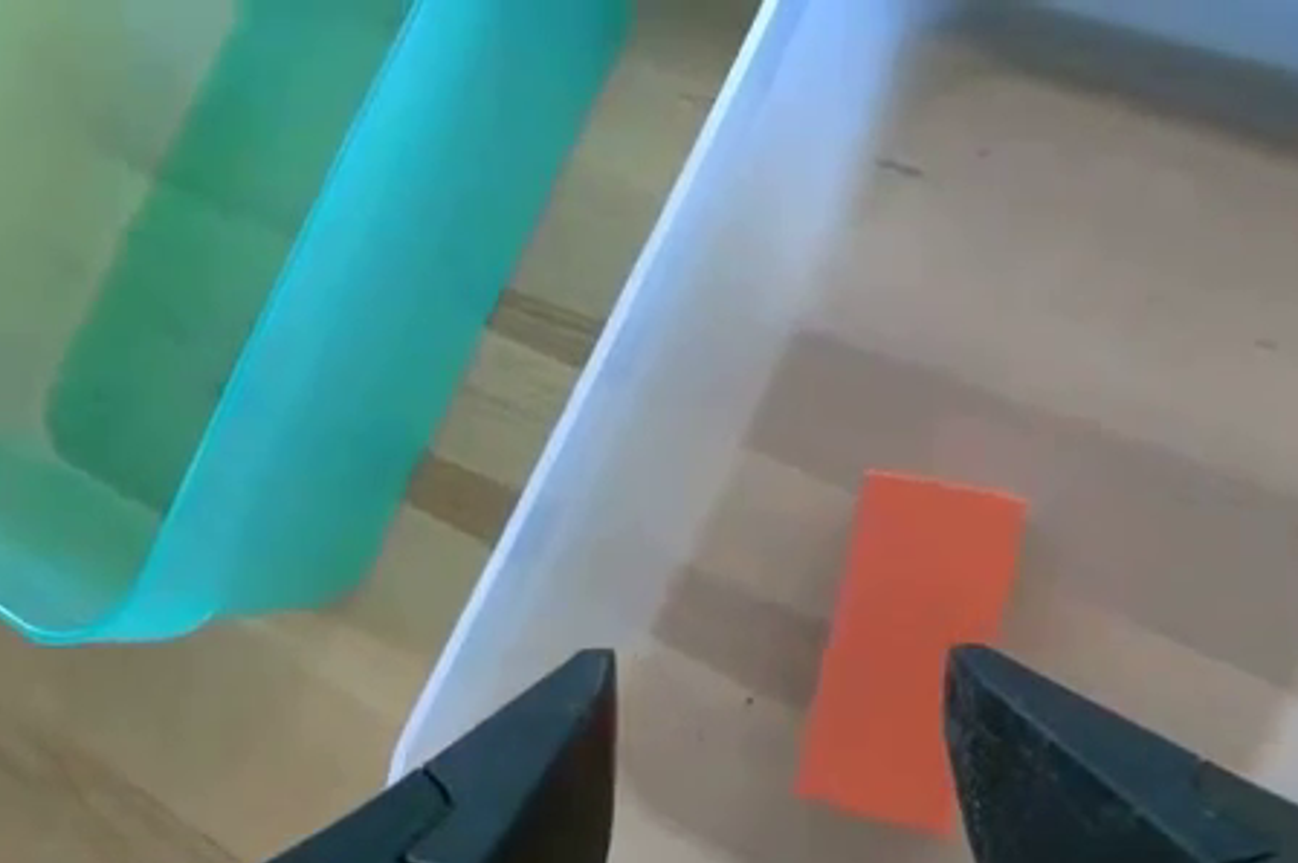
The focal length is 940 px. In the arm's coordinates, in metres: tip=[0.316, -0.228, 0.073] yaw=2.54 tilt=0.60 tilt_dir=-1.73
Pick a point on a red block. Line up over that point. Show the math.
Red block: pixel (908, 653)
Going straight down, the gripper lands at: (860, 687)
Error right in the image ~ 0.009 m
Error up in the image ~ 0.006 m
Image right, in the arm's axes = (cos(yaw), sin(yaw)) = (cos(2.54), sin(2.54)) = (-0.824, 0.566)
Image up, in the arm's axes = (-sin(yaw), cos(yaw)) = (-0.566, -0.824)
Move = error right * image right + error up * image up = 0.009 * (-0.824, 0.566) + 0.006 * (-0.566, -0.824) = (-0.011, 0.000) m
Target = tip + move = (0.316, -0.228) + (-0.011, 0.000) = (0.305, -0.228) m
Length of the move = sqrt((-0.011)**2 + 0.000**2) = 0.011 m
Lined up before the move (within 0.02 m)? 0.011 < 0.02, so yes
